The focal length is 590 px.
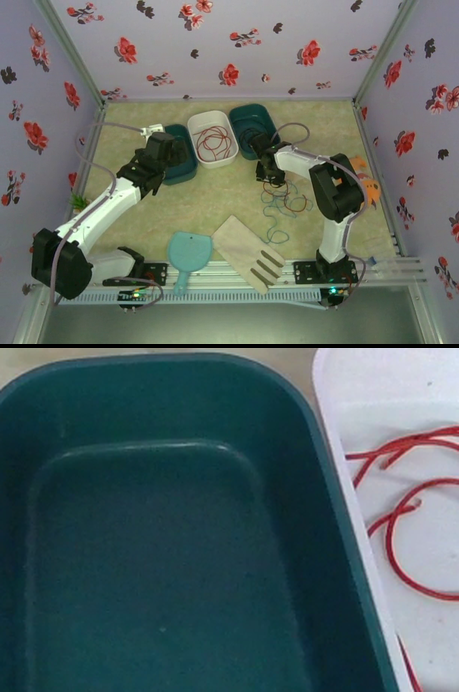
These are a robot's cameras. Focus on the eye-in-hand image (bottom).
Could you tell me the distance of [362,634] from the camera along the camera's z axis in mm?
253

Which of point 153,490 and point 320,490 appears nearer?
point 320,490

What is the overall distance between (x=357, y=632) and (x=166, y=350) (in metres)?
0.23

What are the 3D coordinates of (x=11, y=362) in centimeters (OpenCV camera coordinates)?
(-14.0, -10.1, 36.4)

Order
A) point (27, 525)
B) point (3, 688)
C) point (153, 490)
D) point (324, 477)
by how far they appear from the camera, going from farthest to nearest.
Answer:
point (153, 490) → point (27, 525) → point (324, 477) → point (3, 688)

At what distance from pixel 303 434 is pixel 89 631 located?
0.474ft

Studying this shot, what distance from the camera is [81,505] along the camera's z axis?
320 millimetres

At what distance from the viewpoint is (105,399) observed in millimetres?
307

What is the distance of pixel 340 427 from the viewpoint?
1.215ft

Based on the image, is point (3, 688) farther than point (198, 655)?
No

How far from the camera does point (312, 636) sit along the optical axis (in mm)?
298

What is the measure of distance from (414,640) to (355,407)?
0.481ft

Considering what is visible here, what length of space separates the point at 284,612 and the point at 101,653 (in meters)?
0.10

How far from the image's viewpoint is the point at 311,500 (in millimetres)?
294

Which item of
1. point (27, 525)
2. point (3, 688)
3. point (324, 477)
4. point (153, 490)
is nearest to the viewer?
point (3, 688)

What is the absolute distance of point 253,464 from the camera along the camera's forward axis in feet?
1.13

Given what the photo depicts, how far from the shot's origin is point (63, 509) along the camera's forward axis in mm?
316

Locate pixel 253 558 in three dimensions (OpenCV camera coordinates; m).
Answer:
(0.013, 0.021, 0.321)

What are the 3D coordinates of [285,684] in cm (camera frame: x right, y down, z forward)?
(2.7, 8.0, 29.3)

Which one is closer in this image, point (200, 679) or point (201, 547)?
point (200, 679)

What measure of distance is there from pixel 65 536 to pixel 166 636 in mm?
77

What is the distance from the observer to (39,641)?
0.28m

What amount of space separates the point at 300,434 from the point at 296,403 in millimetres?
16
